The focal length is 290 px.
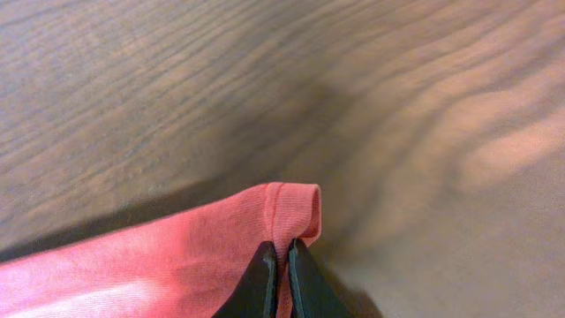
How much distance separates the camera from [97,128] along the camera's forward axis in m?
0.150

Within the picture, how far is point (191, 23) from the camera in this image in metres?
0.162

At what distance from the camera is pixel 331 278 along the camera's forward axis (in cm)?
13.0

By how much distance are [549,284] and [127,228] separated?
19.5 centimetres

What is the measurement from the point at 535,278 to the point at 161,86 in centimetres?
20.3

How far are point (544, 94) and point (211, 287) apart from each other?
7.43 inches

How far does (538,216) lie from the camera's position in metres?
0.133

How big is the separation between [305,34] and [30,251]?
17.8 cm

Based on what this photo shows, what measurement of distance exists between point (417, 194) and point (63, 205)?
0.175 m

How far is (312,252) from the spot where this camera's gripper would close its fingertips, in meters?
0.042

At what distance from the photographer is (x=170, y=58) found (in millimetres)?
158

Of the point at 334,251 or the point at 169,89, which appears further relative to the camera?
the point at 169,89

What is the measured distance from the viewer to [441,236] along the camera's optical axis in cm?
13.3

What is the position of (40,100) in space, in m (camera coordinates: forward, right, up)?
(0.155, -0.131, 0.031)

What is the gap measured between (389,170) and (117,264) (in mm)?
133

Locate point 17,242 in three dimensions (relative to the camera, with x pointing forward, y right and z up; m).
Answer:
(0.138, -0.128, -0.041)

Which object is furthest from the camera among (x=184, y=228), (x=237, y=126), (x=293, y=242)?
(x=237, y=126)

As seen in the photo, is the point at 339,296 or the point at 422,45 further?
the point at 422,45

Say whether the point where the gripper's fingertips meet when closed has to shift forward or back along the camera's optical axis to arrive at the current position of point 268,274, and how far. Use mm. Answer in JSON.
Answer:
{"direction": "back", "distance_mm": 21}

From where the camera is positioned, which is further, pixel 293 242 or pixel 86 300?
pixel 86 300

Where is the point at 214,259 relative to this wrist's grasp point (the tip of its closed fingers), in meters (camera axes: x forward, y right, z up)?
(0.028, -0.028, -0.009)

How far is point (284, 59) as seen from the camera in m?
0.155

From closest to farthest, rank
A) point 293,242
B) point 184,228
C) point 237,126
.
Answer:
point 293,242 → point 184,228 → point 237,126

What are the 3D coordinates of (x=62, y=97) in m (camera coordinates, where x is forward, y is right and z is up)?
(0.155, -0.119, 0.033)

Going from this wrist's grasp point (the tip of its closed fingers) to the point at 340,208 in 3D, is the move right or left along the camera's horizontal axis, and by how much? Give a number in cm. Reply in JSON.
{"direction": "right", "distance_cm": 2.9}

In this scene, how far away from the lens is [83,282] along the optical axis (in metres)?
0.126

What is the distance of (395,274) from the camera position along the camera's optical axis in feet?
0.427
